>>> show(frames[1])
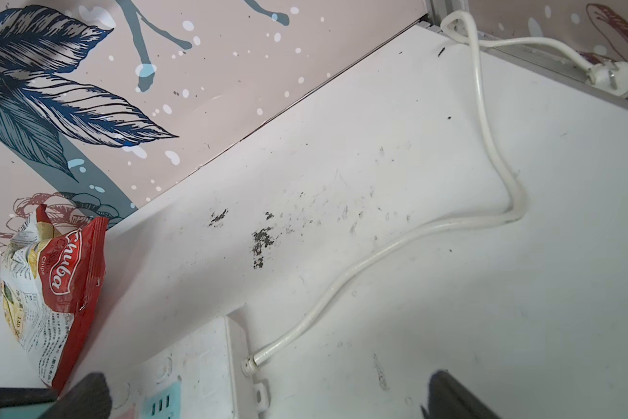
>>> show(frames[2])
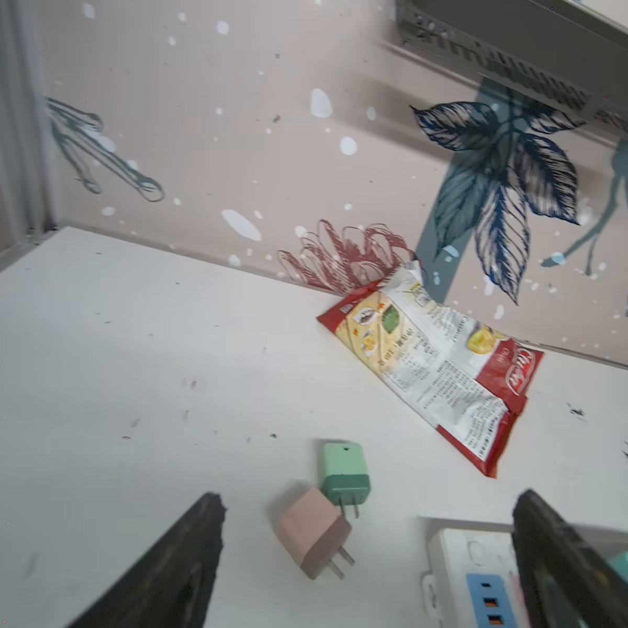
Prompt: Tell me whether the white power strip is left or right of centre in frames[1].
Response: left

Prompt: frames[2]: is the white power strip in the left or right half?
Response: right

